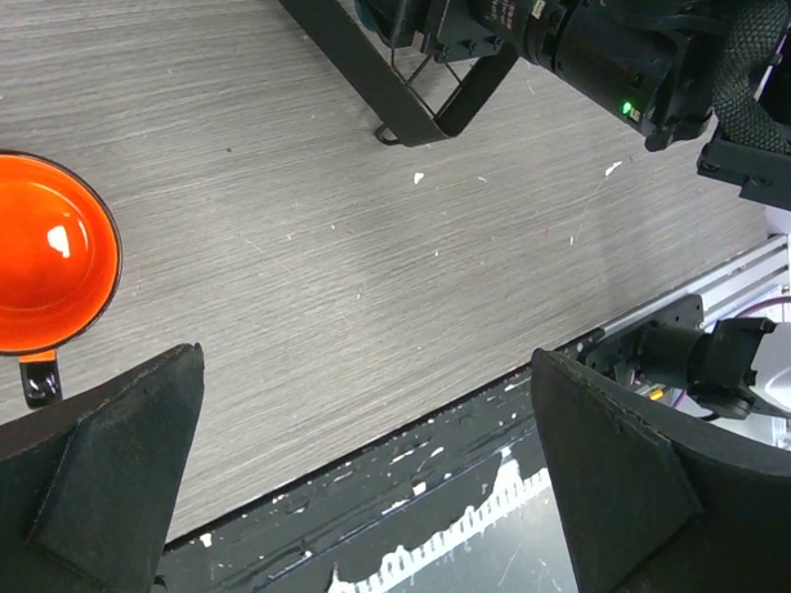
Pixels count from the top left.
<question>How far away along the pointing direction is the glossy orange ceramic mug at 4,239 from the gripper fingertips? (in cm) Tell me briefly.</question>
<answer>13.4 cm along the approach axis.</answer>
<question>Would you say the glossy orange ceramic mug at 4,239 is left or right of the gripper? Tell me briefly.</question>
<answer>Easy: left.</answer>
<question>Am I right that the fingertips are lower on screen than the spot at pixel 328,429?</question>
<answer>No.</answer>
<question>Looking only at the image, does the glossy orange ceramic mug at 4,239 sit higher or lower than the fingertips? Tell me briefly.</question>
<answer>The glossy orange ceramic mug at 4,239 is higher in the image.</answer>
